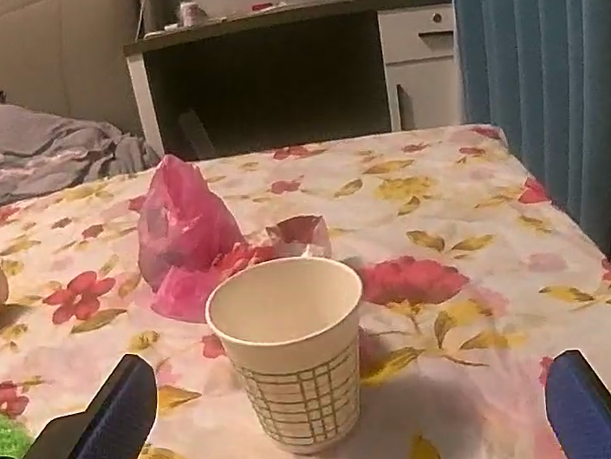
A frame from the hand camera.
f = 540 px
Query: Measure the white paper cup seen at x=282, y=318 for me, longest side.
Result: I make the white paper cup seen at x=282, y=318 about 0.092 metres.
Query: Across, is the white paper cup seen at x=282, y=318 bigger than 0.089 metres? Return a boolean.
Result: False
Query: Need depth of the white paper cup seen at x=282, y=318 from the camera.
Result: Depth: 0.255 metres.
